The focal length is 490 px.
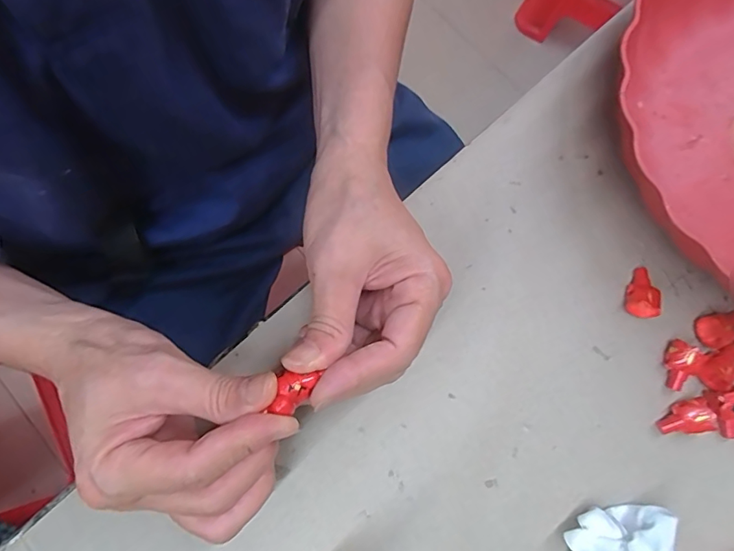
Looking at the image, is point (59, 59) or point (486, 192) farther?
point (486, 192)

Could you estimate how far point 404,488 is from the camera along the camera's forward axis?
254 millimetres

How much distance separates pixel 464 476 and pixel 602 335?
10.7 cm

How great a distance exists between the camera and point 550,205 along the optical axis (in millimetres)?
283

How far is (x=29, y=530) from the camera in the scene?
0.813 feet

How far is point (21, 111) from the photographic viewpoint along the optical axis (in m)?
0.198

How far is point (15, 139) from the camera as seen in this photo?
20.6 cm

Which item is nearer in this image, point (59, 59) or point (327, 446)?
point (59, 59)

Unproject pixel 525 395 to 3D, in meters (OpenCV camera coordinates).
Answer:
(0.085, 0.064, 0.263)

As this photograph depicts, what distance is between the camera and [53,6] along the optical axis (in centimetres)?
16.9

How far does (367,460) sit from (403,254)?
114 millimetres

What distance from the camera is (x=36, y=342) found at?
22.6 cm

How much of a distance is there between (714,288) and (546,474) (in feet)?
0.459

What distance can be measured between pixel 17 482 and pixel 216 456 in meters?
0.961

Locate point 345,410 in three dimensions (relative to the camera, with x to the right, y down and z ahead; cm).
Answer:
(-1.1, 7.1, 26.0)

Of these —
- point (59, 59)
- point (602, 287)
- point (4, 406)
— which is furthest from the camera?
point (4, 406)

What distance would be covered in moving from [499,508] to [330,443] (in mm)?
93

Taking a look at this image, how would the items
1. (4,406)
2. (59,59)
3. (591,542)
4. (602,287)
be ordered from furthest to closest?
1. (4,406)
2. (602,287)
3. (591,542)
4. (59,59)

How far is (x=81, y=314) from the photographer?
231 mm

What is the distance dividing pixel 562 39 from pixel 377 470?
1121 mm

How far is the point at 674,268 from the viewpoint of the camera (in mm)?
277

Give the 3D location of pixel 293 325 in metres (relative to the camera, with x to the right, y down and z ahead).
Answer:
(-0.040, 0.027, 0.266)

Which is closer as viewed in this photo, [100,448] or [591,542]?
[100,448]
